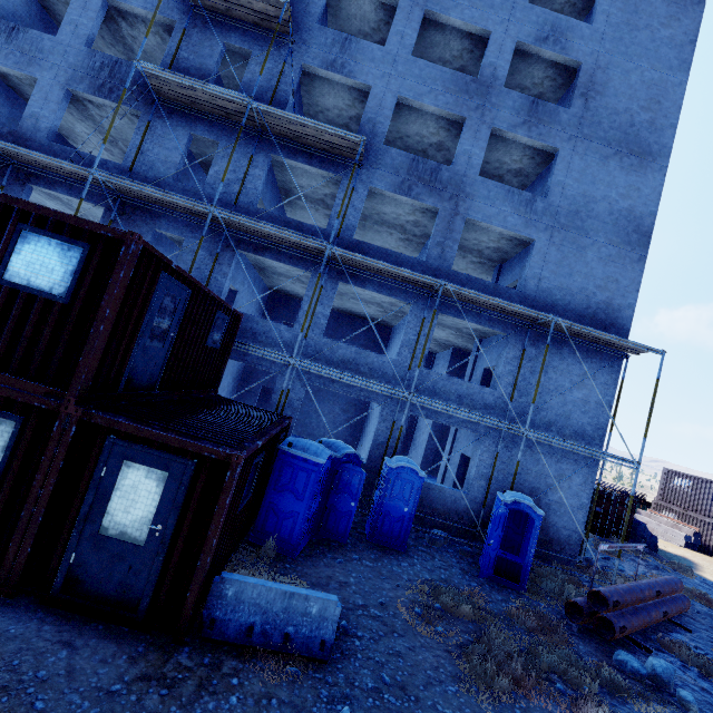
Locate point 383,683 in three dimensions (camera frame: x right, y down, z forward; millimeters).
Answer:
(399, 4779, 5211)

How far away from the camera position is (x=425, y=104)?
14.3 metres

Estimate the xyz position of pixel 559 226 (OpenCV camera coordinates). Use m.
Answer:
(8.12, -5.18, 14.23)

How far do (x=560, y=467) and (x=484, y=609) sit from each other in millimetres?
7338

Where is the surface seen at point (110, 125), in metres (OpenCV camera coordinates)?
(-8.07, -7.59, 11.71)

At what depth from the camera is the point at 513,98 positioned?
47.8 feet

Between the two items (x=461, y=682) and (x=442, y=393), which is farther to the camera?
(x=442, y=393)

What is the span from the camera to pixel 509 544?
11008 mm

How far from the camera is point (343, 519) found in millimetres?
9242

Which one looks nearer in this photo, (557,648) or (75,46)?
(557,648)

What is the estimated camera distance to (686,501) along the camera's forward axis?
24.7m

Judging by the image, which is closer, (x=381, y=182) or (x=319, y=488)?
(x=319, y=488)

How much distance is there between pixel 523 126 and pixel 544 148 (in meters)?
1.27

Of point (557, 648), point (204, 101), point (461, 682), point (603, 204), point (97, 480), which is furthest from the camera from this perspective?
point (603, 204)

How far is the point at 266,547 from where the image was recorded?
25.9 ft

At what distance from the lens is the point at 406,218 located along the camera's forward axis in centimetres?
1650

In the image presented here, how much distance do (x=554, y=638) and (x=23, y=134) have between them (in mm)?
22751

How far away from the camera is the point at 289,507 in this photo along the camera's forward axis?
8086 millimetres

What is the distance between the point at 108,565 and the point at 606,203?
62.0ft

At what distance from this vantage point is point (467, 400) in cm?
1347

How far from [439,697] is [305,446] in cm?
497

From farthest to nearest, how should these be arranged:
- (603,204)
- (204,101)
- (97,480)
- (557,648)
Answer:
(603,204), (204,101), (557,648), (97,480)

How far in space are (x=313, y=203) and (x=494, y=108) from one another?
8.71 metres
